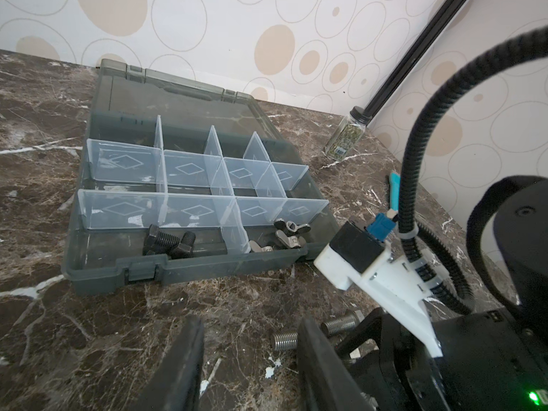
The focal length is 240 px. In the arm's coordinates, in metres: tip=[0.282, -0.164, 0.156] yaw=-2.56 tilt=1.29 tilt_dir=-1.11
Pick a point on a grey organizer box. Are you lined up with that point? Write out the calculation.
Grey organizer box: pixel (205, 274)
Going straight down, the gripper lands at: (174, 399)
Gap right in the image ≈ 0.008 m
Gap up in the image ≈ 0.090 m
Image right, in the arm's axes = (cos(yaw), sin(yaw)) = (cos(-2.56), sin(-2.56)) = (-0.836, -0.549)
Image up, in the arm's axes = (-sin(yaw), cos(yaw)) = (0.549, -0.836)
Move = gap right × image right + gap up × image up = 0.008 × (-0.836, -0.549) + 0.090 × (0.549, -0.836) = (0.043, -0.080) m
Goal = tip + move = (0.282, -0.164) + (0.043, -0.080) = (0.325, -0.244) m
Length of the move = √(0.043² + (-0.080)²) = 0.091 m
Lined up (within 0.02 m)? 0.091 ≥ 0.02, so no
